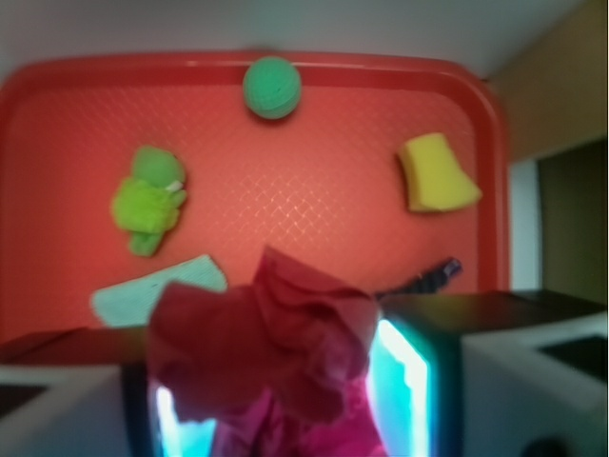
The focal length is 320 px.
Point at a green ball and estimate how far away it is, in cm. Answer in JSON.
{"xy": [271, 81], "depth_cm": 19.9}
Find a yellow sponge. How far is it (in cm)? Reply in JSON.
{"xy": [441, 186], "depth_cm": 20.5}
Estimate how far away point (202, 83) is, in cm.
23.3
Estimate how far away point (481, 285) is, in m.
0.23
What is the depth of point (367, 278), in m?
0.23
